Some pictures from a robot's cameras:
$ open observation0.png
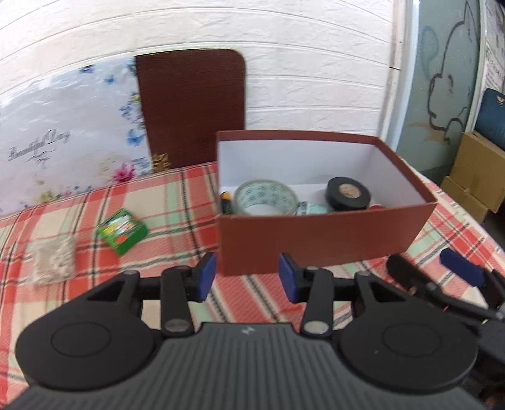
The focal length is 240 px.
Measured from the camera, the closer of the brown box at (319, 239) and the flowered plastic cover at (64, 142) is the brown box.
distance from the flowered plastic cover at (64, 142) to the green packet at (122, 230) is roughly 23.6 centimeters
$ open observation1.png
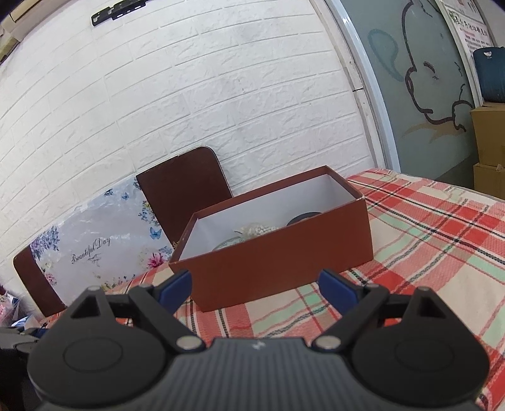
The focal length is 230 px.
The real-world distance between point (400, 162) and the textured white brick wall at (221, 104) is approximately 61.6 centimeters.
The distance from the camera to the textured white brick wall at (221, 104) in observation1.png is 55.1 centimeters.
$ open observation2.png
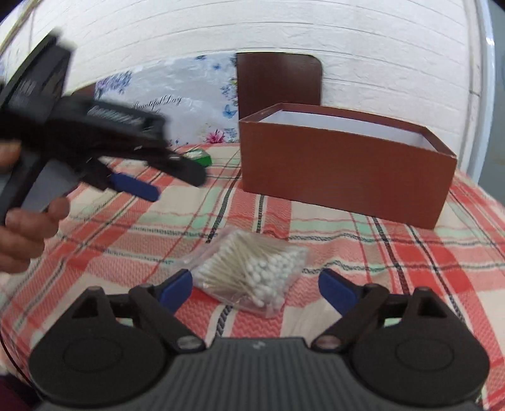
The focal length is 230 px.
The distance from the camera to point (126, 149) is 11.3 centimeters.
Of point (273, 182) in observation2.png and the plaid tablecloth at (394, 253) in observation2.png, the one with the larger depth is point (273, 182) in observation2.png.
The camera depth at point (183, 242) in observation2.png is 23.4 centimeters.
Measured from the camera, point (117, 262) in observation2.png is 20.2 centimeters away.
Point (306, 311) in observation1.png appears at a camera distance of 27.0 centimeters.
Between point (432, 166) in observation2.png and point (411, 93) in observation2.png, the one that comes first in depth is point (432, 166) in observation2.png.
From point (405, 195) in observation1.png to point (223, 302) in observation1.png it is 39.5 centimeters.
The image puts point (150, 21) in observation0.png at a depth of 30.1 centimeters.
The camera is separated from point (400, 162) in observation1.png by 69.6 centimeters.
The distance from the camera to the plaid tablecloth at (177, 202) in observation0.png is 37.2 centimeters.
